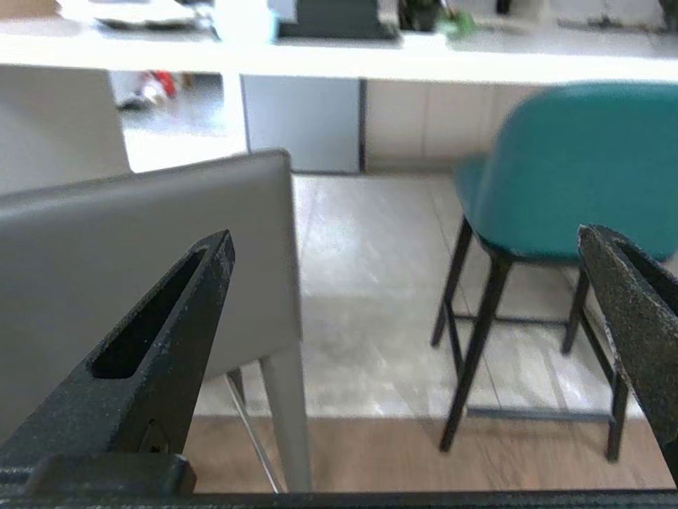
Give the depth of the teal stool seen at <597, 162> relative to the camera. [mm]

Roughly 626 millimeters.

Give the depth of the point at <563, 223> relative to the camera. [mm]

Roughly 700 millimeters.

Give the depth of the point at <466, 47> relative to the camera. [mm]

Roughly 782 millimeters.

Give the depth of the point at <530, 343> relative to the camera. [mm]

Roughly 1344 millimeters.

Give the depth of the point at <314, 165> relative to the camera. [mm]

Roughly 2561 millimeters.

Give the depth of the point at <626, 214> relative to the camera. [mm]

Roughly 672 millimeters.

